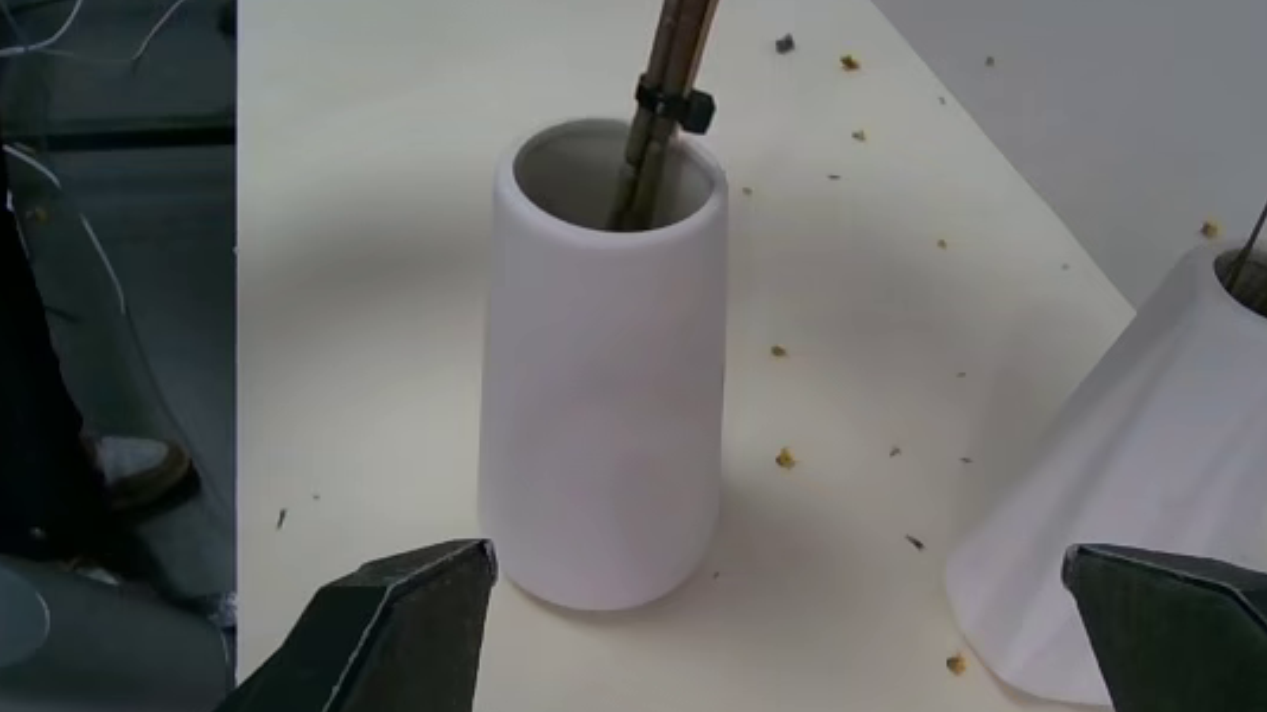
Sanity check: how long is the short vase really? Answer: roughly 14.8cm
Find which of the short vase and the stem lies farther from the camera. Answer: the short vase
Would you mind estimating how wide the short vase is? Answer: roughly 6.4cm
